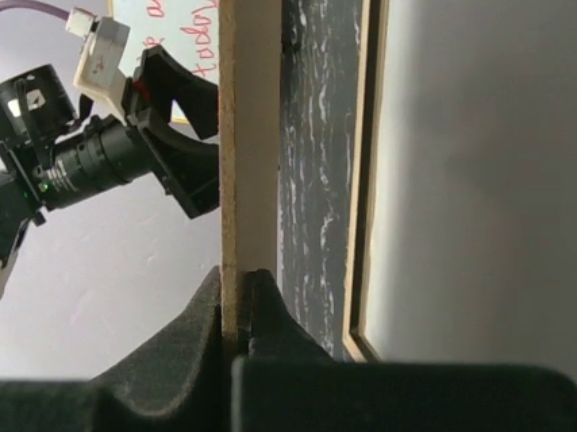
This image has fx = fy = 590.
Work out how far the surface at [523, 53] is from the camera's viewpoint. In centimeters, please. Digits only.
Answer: 29.0
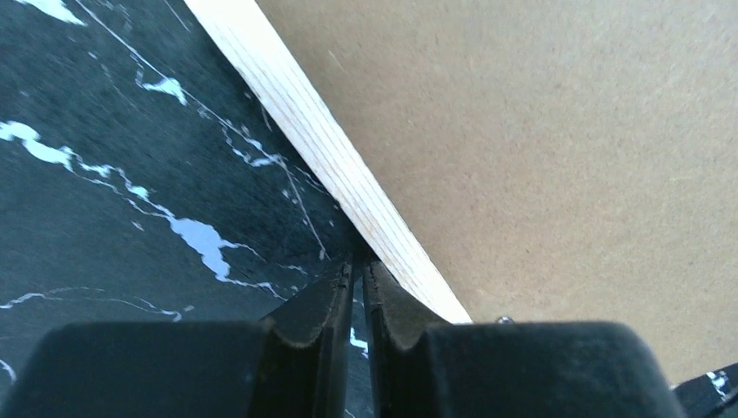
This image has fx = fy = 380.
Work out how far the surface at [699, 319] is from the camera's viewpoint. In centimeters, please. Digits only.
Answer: 19.5
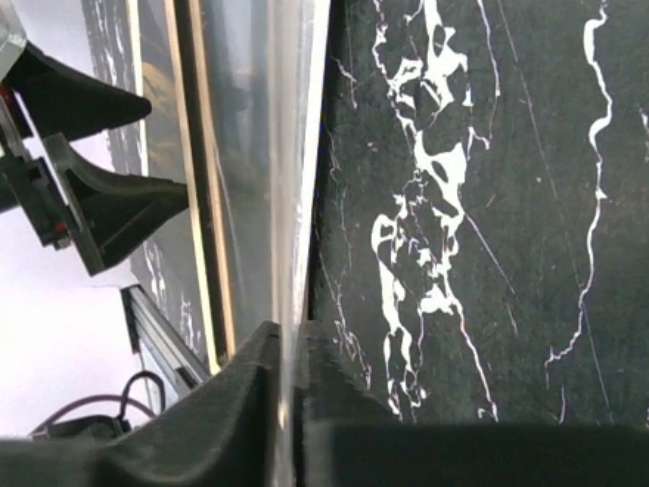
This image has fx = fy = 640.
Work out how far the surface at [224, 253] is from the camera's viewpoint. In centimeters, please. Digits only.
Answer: 40.0
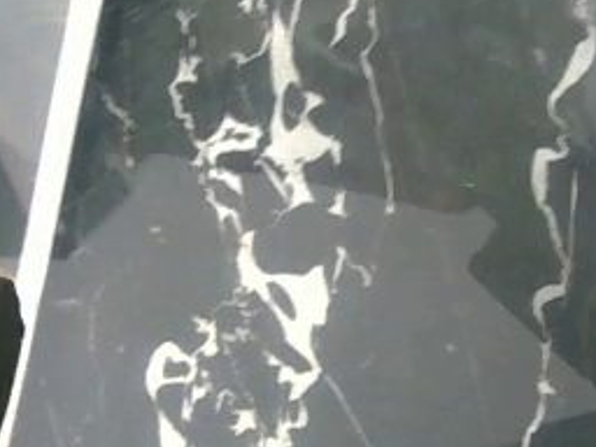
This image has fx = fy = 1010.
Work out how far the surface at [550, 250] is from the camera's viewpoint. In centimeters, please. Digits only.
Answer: 17.3
